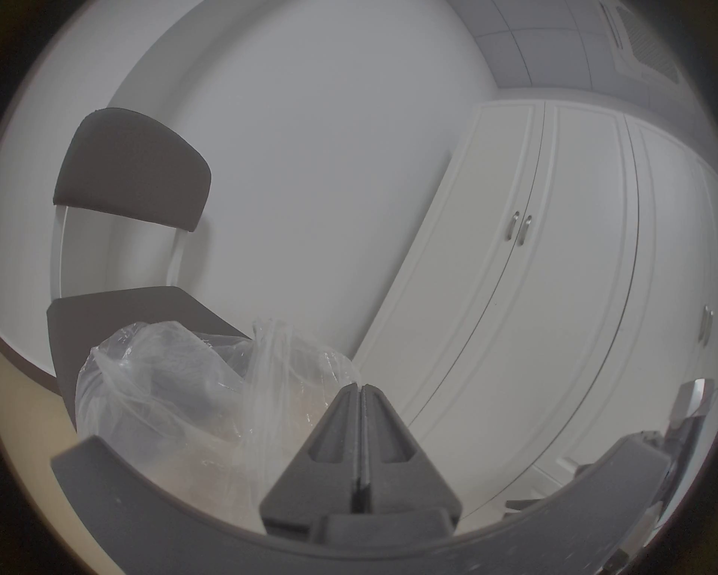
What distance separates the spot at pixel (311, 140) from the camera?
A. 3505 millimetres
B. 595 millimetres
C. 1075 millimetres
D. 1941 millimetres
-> B. 595 millimetres
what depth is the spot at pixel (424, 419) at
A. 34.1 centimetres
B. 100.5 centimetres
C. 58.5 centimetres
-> C. 58.5 centimetres
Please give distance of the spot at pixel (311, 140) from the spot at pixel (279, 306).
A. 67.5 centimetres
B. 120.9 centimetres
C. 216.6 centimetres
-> A. 67.5 centimetres
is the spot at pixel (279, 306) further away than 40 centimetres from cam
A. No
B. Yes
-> B. Yes
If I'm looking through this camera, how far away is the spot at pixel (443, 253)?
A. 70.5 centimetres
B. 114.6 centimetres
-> A. 70.5 centimetres
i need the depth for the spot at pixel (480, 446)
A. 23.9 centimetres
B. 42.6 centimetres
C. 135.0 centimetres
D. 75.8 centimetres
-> B. 42.6 centimetres
